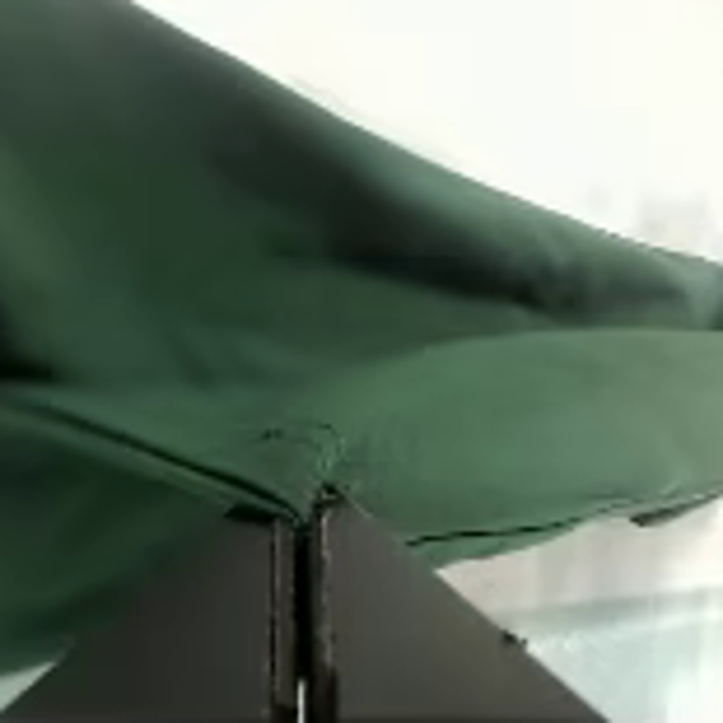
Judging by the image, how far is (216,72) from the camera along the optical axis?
0.30 m

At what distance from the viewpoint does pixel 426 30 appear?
0.42 m

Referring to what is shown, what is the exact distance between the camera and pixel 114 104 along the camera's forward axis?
0.921 feet

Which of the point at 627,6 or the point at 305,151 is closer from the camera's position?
the point at 305,151

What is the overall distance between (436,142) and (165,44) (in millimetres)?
160

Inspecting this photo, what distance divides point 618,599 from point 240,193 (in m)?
0.39

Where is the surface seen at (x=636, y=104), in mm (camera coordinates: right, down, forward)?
(144, -135, 594)

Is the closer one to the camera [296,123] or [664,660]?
[296,123]

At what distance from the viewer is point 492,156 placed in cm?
46.5

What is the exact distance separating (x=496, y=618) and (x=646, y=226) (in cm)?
24.0

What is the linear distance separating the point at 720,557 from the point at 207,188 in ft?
1.87

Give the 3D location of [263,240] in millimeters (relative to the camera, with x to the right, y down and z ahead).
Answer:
(-30, -37, 337)

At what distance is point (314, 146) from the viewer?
340 millimetres

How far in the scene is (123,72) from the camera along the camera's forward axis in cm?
28.1

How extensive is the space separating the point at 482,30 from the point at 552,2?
0.07m

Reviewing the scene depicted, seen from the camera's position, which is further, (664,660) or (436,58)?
(664,660)

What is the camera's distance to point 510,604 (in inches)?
20.14

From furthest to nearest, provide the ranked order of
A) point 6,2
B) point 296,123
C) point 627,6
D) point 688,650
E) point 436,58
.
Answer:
point 688,650 → point 627,6 → point 436,58 → point 296,123 → point 6,2

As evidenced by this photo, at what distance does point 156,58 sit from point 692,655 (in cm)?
58.9

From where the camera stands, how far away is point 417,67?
16.32 inches

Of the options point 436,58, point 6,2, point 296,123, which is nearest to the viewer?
point 6,2

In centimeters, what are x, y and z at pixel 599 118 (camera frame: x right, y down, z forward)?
(11.7, -11.9, 55.4)

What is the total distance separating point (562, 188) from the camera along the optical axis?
523mm
